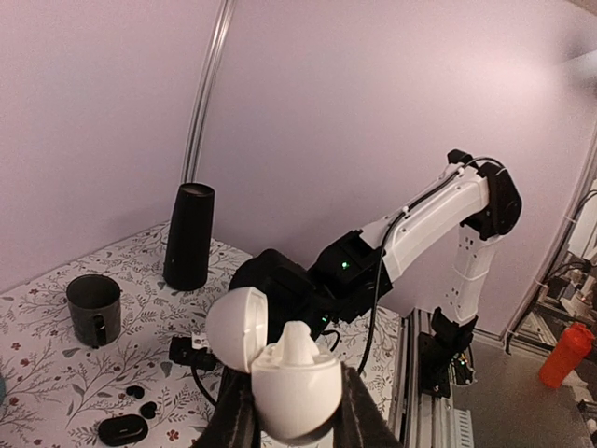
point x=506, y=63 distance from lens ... 568 millimeters
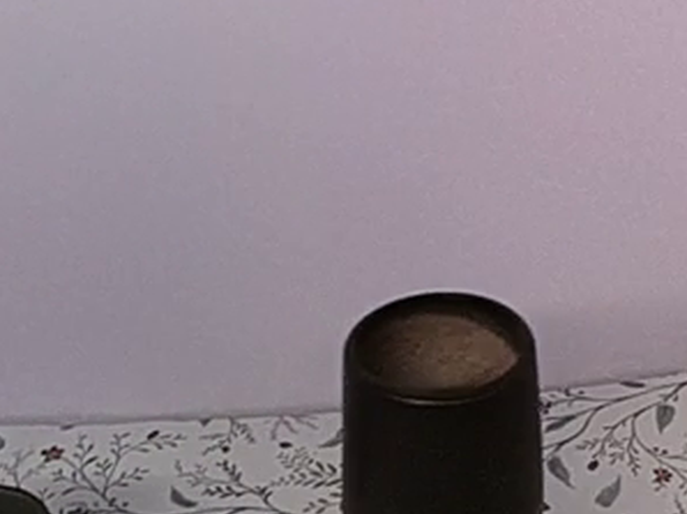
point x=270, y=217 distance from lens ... 516 millimeters
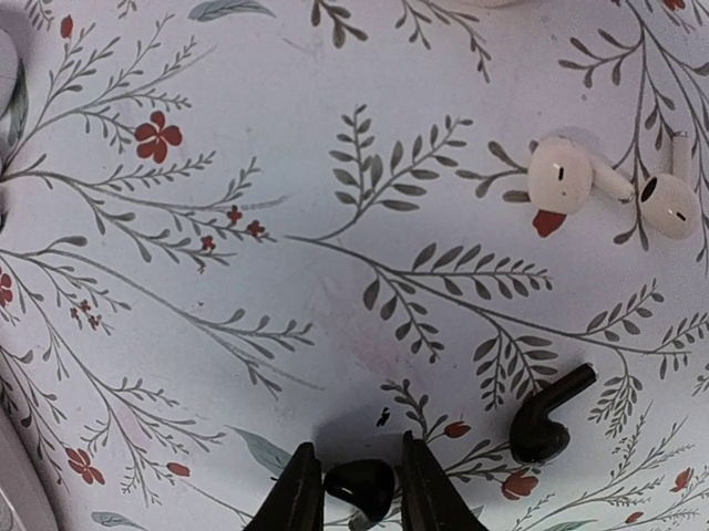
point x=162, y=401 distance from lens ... 96 millimeters
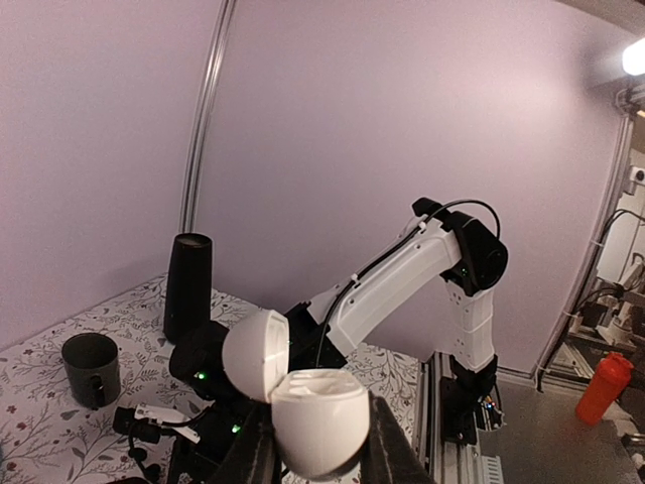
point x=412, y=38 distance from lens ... 671 millimeters
